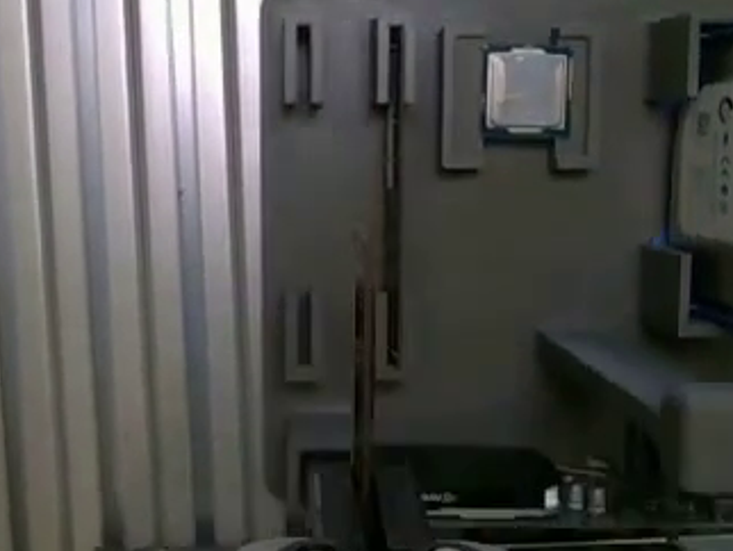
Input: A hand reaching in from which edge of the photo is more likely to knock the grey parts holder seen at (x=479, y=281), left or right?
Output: right
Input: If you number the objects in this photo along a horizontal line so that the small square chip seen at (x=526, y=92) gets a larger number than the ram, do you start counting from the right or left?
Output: left
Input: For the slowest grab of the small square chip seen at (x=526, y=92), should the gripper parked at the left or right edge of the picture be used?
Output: left
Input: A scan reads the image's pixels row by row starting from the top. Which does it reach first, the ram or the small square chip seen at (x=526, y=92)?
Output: the small square chip
